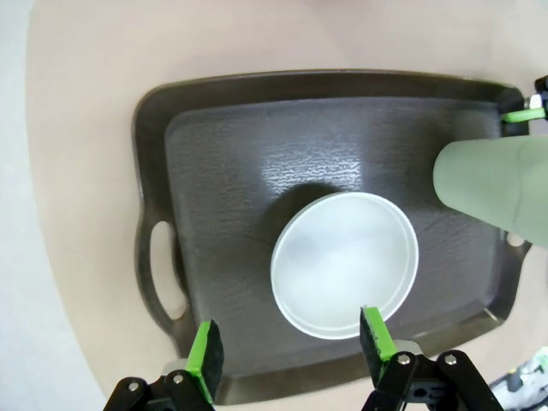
[request] How far is point (153, 352) from where the picture was taken?
[reply] Around 0.259 meters.
[request] how far away is point (292, 244) from the camera in this shot
[reply] Around 0.250 meters.
[request] What is the distance between the camera and point (26, 308)?
[reply] Around 0.224 meters.
[request] From this vantage point, how far off is point (431, 264)?
[reply] Around 0.312 meters.
[request] What's farther from the viewpoint: point (24, 230) or point (288, 388)?
[reply] Point (288, 388).
[request] From the camera, how far is point (157, 348)?
[reply] Around 0.260 meters.
